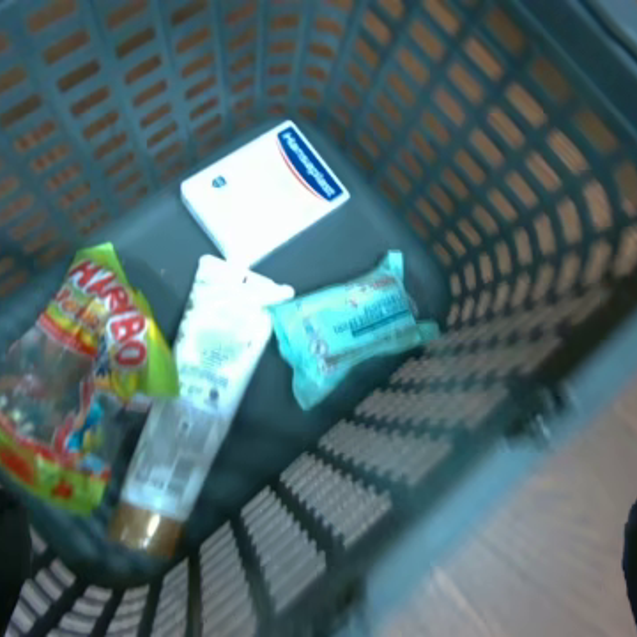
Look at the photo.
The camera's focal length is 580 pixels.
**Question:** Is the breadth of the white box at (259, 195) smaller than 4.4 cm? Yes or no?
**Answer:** No.

